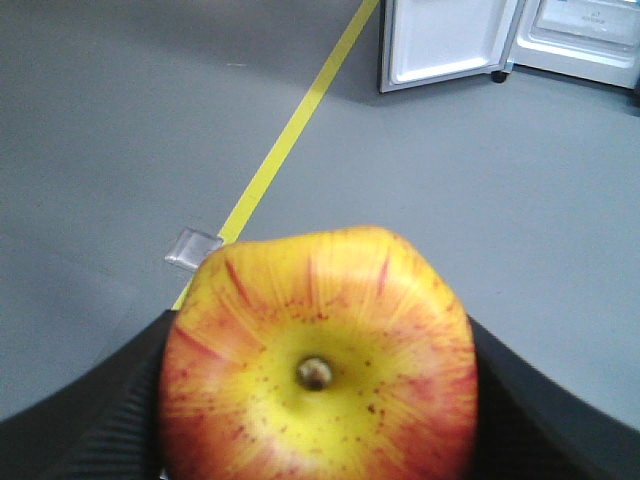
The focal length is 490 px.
pixel (172, 113) z distance from camera (meters) ... 1.57
pixel (27, 143) range from camera (meters) ... 1.54
pixel (320, 398) distance from viewpoint (meters) ... 0.10
lens-to-pixel (122, 159) distance (meters) ... 1.48
estimated depth of pixel (339, 338) (meters) ... 0.10
pixel (27, 143) / pixel (339, 338) distance (meters) ... 1.73
